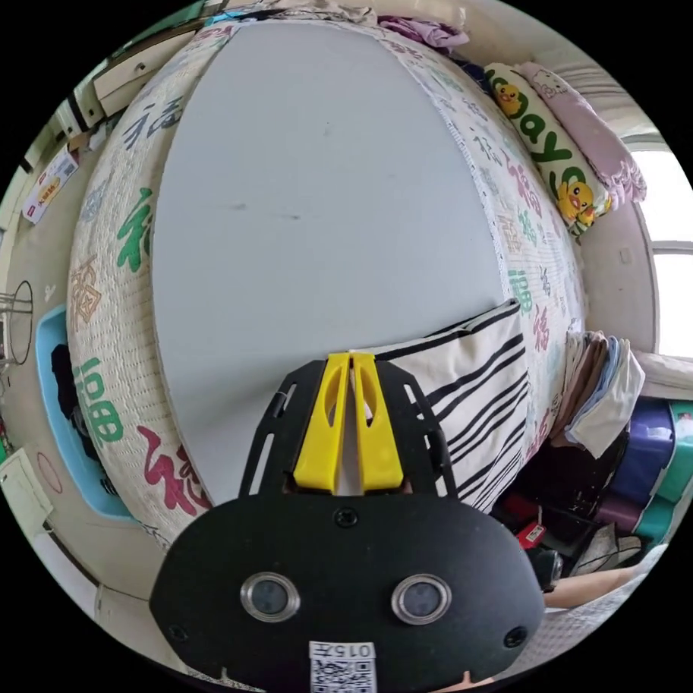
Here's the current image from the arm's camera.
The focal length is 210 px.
the spot at column 312, row 415 camera depth - 8 centimeters
Distance (the spot at column 214, row 430, the spot at column 244, row 313) - 7 centimeters
true distance the spot at column 464, row 325 to the spot at column 306, row 357 - 15 centimeters
distance camera to the spot at column 244, row 313 - 12 centimeters
the spot at column 464, row 325 range from camera - 19 centimeters
the spot at column 306, row 357 camera range - 13 centimeters
